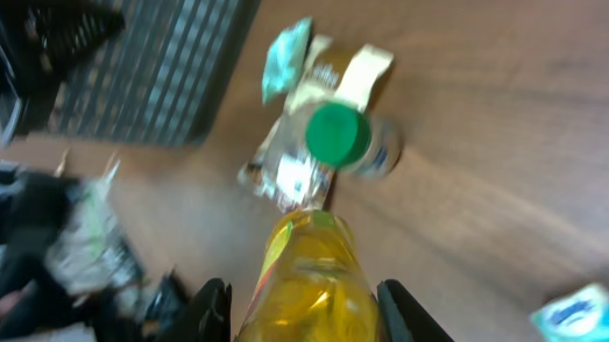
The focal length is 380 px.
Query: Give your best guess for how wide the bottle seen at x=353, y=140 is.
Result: ~57 mm
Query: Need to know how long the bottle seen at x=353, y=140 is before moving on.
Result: ~102 mm
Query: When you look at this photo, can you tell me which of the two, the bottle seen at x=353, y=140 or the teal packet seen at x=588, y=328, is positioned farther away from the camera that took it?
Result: the bottle
